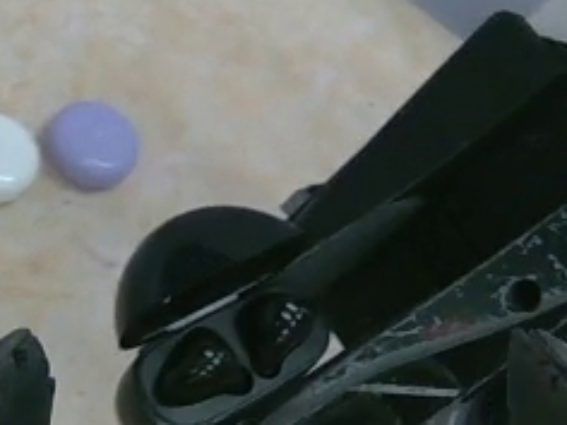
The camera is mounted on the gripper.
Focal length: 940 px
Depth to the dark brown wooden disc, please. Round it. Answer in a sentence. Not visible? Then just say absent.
absent
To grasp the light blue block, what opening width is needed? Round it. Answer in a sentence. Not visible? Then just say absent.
absent
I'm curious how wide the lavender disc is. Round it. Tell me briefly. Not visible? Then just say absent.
About 5 centimetres.
